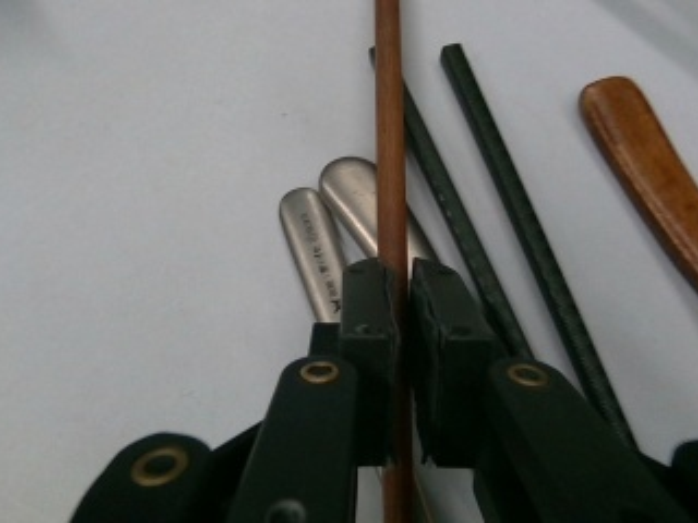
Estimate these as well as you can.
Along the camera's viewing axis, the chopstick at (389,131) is 12.0cm out.
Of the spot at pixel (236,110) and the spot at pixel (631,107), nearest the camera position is the spot at pixel (631,107).
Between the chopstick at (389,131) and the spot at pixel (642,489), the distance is 9.4cm.
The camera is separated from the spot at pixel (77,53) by 16.4cm.
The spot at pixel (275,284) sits 12.4cm from the camera.
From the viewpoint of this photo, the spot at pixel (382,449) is 7.3cm away.
